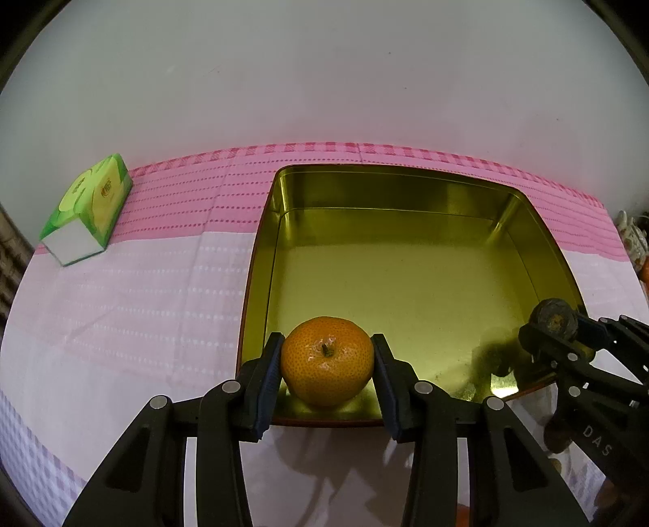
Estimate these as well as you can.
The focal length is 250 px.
What's the spatial distance between pixel x=173, y=223 and pixel x=213, y=216? (in inches) Just the number. 1.8
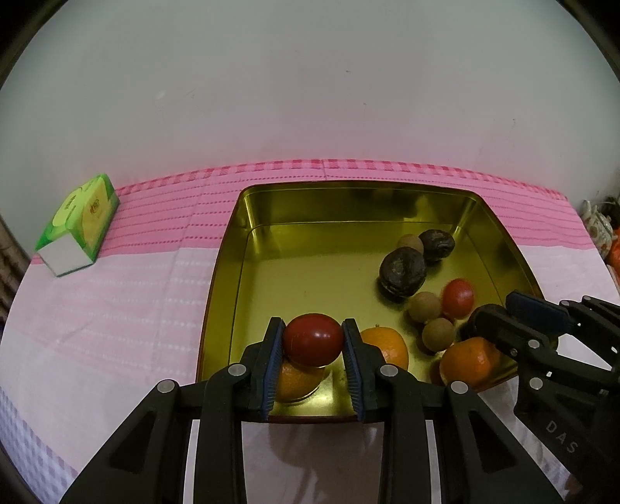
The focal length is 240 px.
What's the spatial distance between pixel x=433, y=352 and pixel x=294, y=465? (in inches) Just the number. 4.8
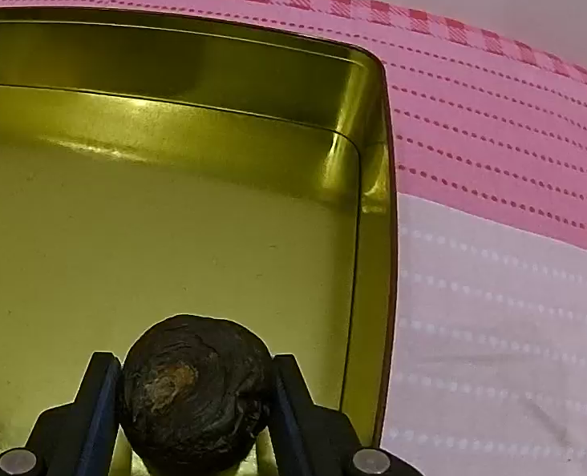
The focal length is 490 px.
What's the spatial distance between pixel x=88, y=448 and pixel x=370, y=171? (in inches) Just the number. 5.3
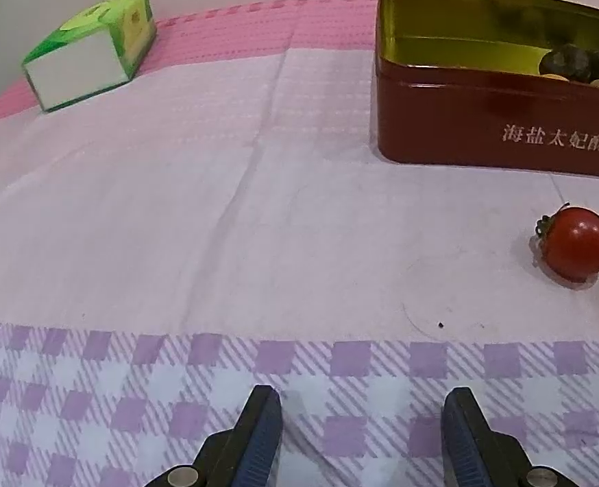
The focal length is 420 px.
What's the spatial distance between pixel x=79, y=28 and pixel x=325, y=51? (in inches) Just the number. 8.5
